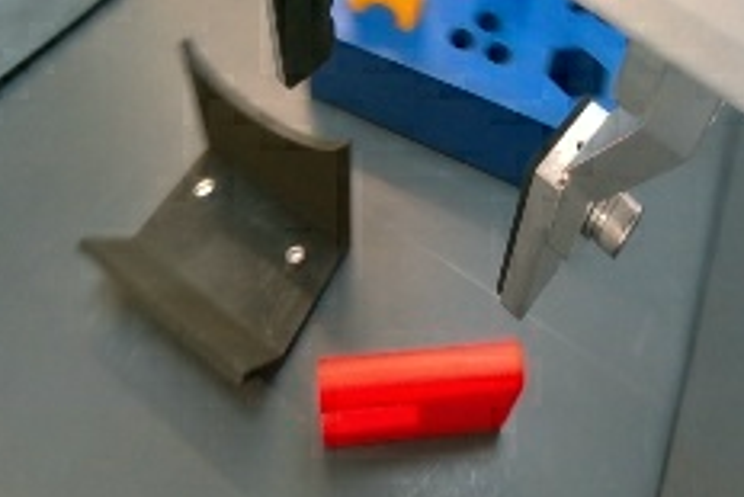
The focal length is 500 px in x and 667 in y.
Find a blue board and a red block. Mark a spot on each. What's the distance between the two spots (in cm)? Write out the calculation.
Blue board: at (489, 68), depth: about 33.8 cm
Red block: at (460, 389), depth: about 24.1 cm
Difference in the image plane: about 14.7 cm
Depth difference = 33.8 - 24.1 = 9.7 cm
Distance = sqrt(difference in the image plane^2 + depth difference^2) = sqrt(14.7^2 + 9.7^2) = 17.6 cm
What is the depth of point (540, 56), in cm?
34.6
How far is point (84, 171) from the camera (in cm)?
35.0
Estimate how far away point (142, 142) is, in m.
0.364
